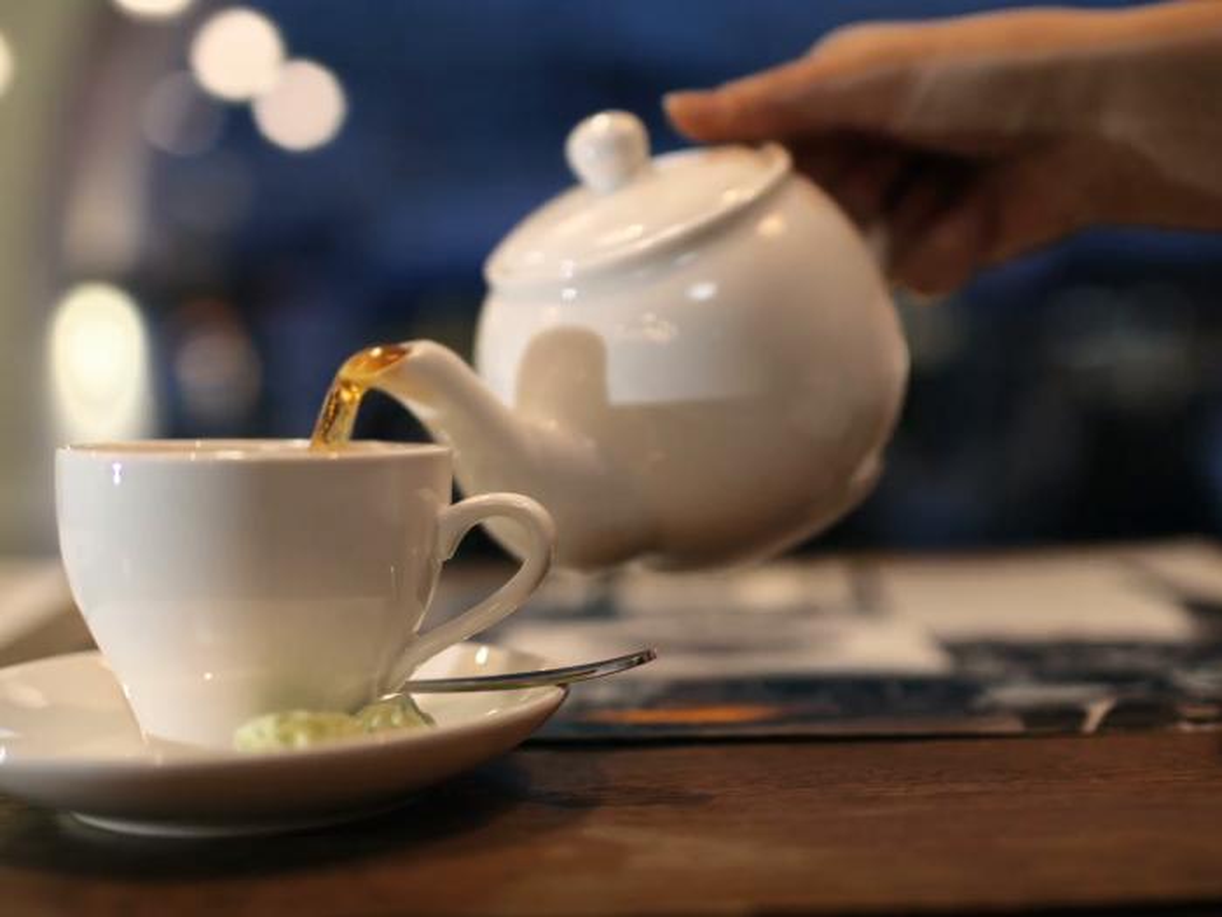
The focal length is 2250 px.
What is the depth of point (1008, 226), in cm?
81.3
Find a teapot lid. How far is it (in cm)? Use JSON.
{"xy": [631, 199], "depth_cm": 61.7}
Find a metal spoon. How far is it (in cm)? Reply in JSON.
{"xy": [522, 678], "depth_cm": 54.1}
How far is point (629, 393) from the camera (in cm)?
60.2
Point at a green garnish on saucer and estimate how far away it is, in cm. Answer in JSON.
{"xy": [327, 725], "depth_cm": 49.1}
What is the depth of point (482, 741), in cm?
48.7
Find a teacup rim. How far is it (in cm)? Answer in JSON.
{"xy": [248, 451], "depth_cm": 53.9}
